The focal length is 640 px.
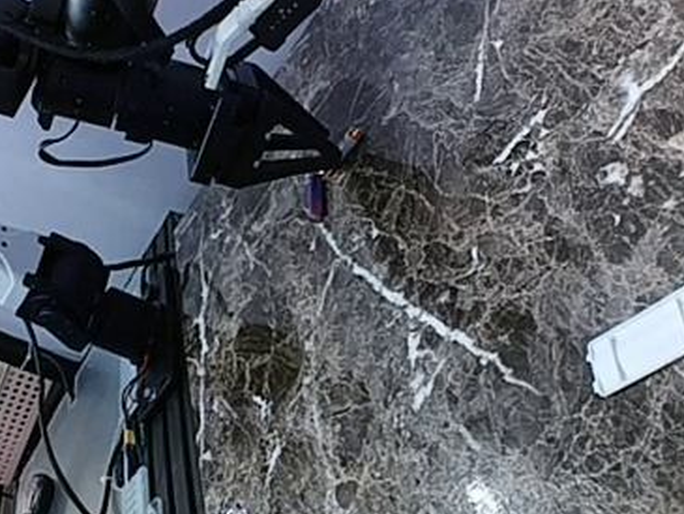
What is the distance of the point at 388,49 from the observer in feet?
1.606

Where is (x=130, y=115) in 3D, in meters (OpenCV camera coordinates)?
(-0.132, -0.090, 0.383)

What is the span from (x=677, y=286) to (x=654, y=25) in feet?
0.441

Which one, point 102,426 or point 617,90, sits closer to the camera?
point 617,90

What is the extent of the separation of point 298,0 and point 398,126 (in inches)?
4.21

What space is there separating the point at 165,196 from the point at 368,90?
38.7 cm

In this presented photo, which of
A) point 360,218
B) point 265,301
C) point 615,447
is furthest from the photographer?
point 265,301

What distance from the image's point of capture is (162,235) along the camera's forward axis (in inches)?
31.04

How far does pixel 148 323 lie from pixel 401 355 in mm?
357

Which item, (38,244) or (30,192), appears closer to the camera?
(38,244)

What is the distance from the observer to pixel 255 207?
1.876 ft

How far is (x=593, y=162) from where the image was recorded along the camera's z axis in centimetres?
27.4

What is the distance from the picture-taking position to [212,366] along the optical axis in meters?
0.507

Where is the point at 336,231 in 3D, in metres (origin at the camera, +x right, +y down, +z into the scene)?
(-0.004, -0.017, 0.435)

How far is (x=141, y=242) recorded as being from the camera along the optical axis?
809 mm

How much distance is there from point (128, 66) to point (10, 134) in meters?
0.408

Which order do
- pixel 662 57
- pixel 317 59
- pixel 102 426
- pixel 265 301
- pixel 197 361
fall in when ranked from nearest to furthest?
pixel 662 57 < pixel 265 301 < pixel 197 361 < pixel 317 59 < pixel 102 426

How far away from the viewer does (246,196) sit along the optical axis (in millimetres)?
600

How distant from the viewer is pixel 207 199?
69.8cm

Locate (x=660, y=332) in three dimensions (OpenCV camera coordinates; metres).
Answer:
(0.116, 0.026, 0.213)

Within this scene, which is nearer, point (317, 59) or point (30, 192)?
point (317, 59)

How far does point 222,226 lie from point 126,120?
0.793 feet

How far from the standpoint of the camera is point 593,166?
0.273 m
